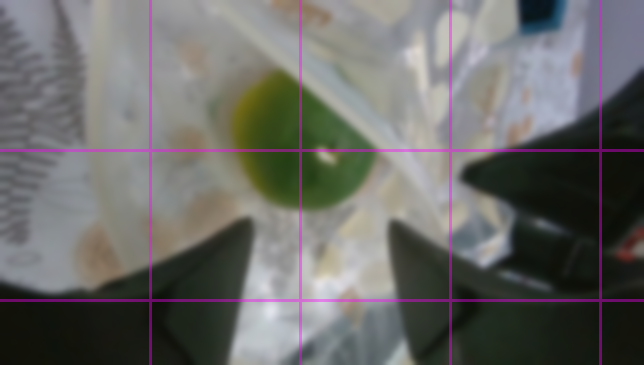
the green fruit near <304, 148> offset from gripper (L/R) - 7 millimeters to the left
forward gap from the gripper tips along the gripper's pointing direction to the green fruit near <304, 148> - 29 millimeters
